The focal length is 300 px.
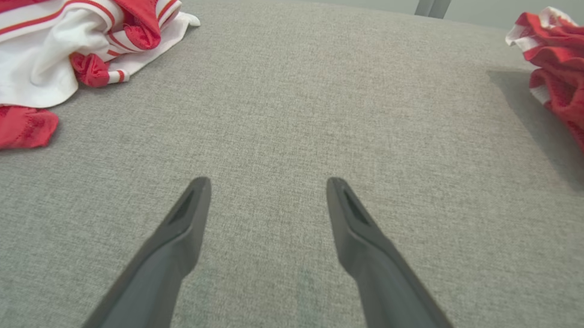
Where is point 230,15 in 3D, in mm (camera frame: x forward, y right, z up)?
(322, -68, 166)

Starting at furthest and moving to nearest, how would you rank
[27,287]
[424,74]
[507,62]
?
[507,62] → [424,74] → [27,287]

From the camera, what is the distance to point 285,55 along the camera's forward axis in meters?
0.26

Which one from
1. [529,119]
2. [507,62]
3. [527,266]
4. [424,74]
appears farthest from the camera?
[507,62]

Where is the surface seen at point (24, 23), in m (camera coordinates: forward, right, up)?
(0.188, -0.192, 0.103)

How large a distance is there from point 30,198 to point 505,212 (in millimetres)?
265

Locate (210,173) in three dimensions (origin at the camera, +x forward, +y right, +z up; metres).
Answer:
(0.168, -0.048, -0.006)

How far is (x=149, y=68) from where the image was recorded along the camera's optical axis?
0.23 m

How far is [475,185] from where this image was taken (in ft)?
0.59

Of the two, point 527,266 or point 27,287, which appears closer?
point 27,287

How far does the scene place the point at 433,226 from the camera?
162mm

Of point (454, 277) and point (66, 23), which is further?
point (66, 23)

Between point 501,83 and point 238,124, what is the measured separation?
22.3 cm

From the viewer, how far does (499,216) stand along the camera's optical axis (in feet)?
0.56

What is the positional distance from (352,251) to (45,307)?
141 millimetres

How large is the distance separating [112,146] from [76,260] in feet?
0.24

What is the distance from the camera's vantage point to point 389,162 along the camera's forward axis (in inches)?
7.35

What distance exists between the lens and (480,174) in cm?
18.7

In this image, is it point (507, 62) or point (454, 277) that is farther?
point (507, 62)

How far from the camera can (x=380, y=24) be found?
0.34 meters

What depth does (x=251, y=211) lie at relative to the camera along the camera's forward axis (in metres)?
0.16

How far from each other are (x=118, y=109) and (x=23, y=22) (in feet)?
0.31

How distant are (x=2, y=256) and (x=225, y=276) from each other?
0.12 m
